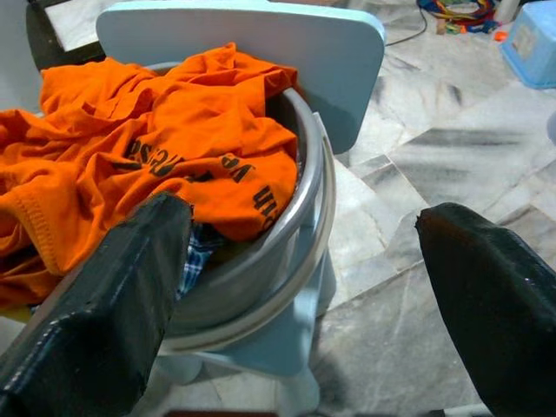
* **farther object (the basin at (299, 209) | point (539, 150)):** Point (539, 150).
